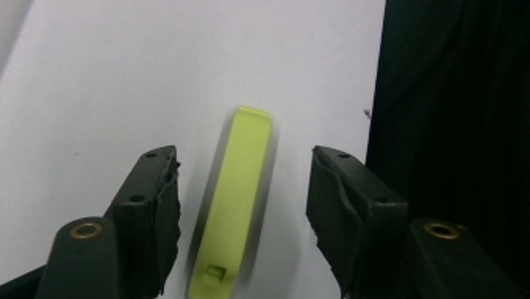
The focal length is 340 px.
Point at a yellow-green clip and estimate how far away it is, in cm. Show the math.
Position in the image: (232, 208)
Endpoints: (211, 204), (250, 214)
Size in pixels = sqrt((250 - 211)**2 + (214 - 204)**2) = 40 px
True size ~ 1.3 cm
Distance = focal length * true size / size in pixels = 340 * 1.3 / 40 = 11.1 cm
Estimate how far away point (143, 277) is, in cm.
7.6
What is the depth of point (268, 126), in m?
0.115
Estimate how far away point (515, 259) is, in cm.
14.5
